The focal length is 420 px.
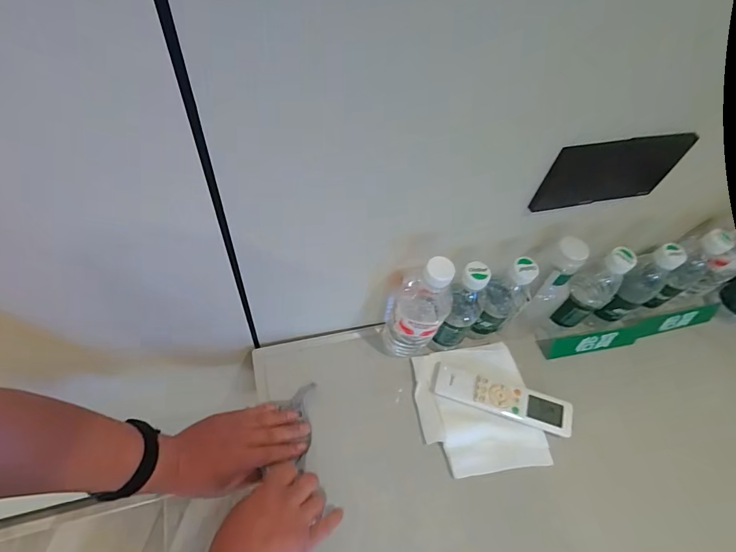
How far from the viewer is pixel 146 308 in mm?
441

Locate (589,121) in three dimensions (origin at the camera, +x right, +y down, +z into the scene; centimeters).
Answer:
(21.3, -14.9, 40.6)

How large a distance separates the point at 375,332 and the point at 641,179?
1.328 ft

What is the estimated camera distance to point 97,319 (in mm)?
423

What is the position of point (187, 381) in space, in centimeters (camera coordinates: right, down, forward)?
(-26.8, 15.7, 62.6)

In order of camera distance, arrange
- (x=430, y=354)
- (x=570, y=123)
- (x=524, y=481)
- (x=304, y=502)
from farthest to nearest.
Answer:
(x=430, y=354) > (x=524, y=481) > (x=304, y=502) > (x=570, y=123)

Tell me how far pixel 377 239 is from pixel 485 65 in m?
0.258

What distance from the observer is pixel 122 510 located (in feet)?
3.618

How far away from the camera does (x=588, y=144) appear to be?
438 mm

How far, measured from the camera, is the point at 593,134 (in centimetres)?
42.5

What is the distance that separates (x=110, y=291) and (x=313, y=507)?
309mm

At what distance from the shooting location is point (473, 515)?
0.502 metres

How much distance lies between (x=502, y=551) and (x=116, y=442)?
0.429 metres

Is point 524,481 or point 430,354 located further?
point 430,354

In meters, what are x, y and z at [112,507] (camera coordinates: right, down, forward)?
(-0.670, 0.607, 1.105)

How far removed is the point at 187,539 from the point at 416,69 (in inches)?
50.81

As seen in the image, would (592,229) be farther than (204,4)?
Yes

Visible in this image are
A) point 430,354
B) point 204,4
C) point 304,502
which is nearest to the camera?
point 204,4

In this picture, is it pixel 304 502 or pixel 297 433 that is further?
pixel 297 433

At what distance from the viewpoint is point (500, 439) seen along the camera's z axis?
1.869 ft

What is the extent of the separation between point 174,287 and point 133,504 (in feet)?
3.225

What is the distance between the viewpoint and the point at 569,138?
0.422 meters

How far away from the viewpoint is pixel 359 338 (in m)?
0.642
